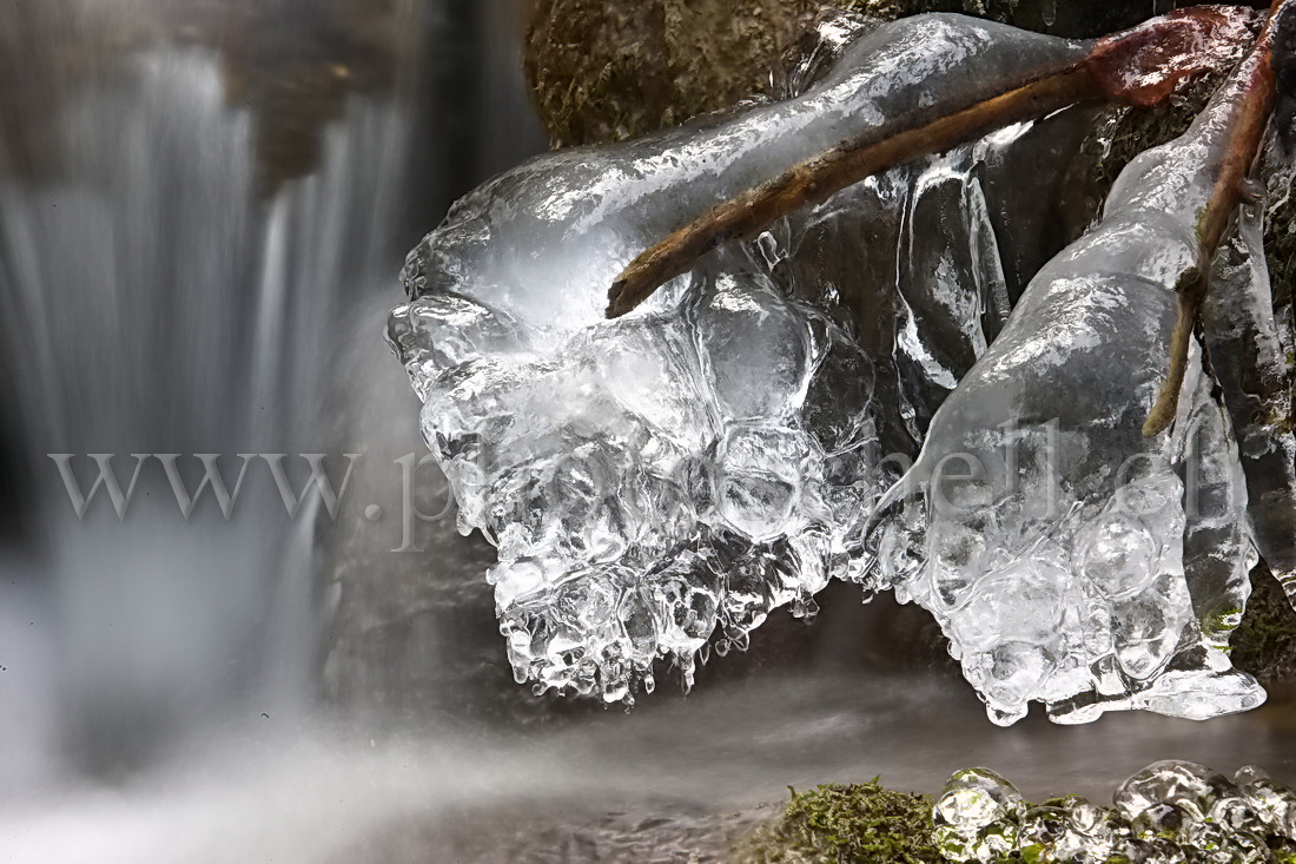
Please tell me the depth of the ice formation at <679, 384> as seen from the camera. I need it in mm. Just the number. 441
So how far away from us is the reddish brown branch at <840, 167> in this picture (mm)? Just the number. 413
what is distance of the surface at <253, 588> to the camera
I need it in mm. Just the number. 661
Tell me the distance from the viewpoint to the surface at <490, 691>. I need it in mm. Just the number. 649
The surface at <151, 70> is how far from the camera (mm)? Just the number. 591
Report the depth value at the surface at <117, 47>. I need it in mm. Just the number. 586
